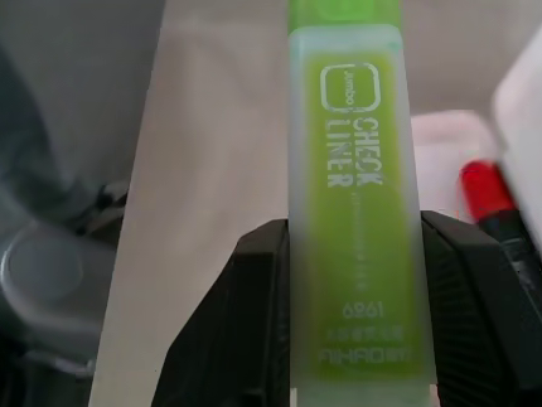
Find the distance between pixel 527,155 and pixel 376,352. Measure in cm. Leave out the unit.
16.4
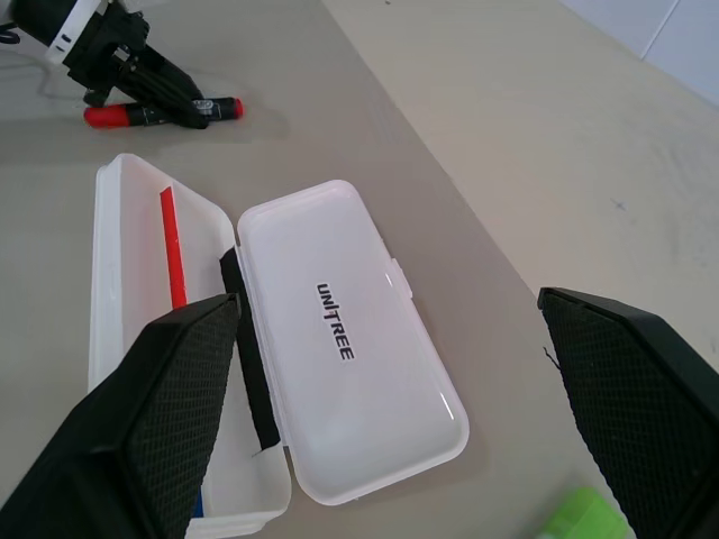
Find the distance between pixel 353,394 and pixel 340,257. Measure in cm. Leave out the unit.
8.8
